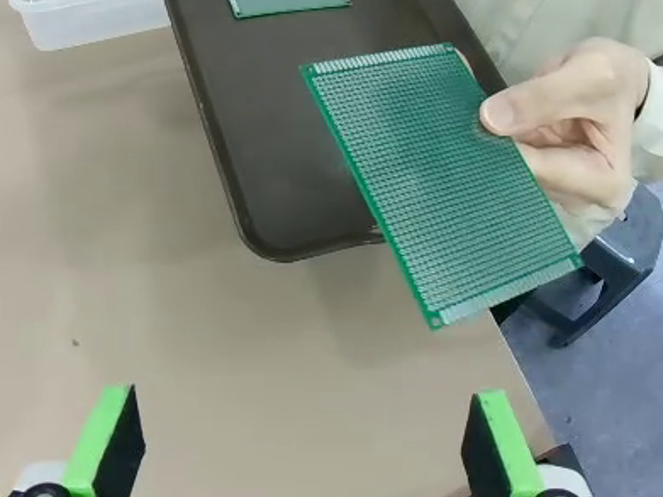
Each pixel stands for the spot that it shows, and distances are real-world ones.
est. distance the point at <434, 70> to the point at <183, 95> - 0.422 m.
camera-to-point at <567, 4> distance - 0.524 m.
measured depth of the point at <183, 95> - 0.671 m.
distance from the point at <306, 418> to the point at <139, 316> - 0.184 m.
closest to lens, the point at <151, 362> or the point at <434, 70> - The point at <434, 70>.
